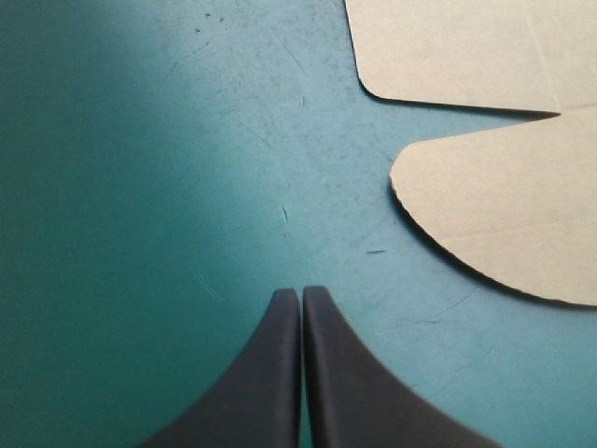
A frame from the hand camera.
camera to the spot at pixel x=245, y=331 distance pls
around 8.7 inches

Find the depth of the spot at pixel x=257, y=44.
around 11.3 inches

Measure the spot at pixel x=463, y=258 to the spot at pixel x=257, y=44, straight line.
around 6.9 inches

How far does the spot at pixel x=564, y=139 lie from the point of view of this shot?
around 9.4 inches

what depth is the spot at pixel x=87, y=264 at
around 9.7 inches

